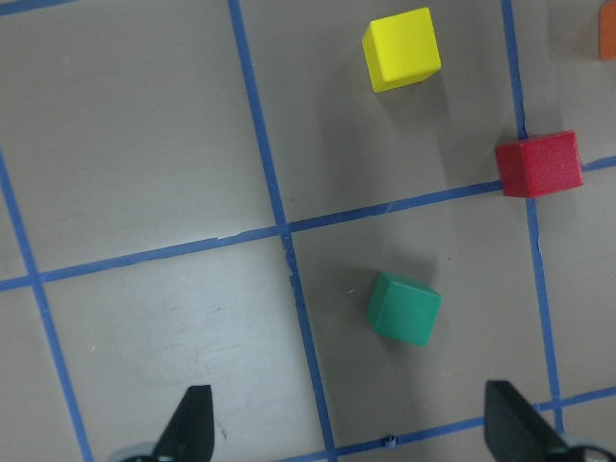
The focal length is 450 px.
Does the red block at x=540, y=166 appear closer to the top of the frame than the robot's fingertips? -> Yes.
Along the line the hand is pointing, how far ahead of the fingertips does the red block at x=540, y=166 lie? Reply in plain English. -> The red block at x=540, y=166 is 23.2 cm ahead.
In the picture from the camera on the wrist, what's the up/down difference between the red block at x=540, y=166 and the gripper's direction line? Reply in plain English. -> You need 9.1 cm up.
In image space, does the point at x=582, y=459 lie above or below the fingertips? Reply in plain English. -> In the image, the point at x=582, y=459 is below the fingertips.
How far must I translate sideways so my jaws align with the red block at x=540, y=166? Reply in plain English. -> Around 18.5 cm right.
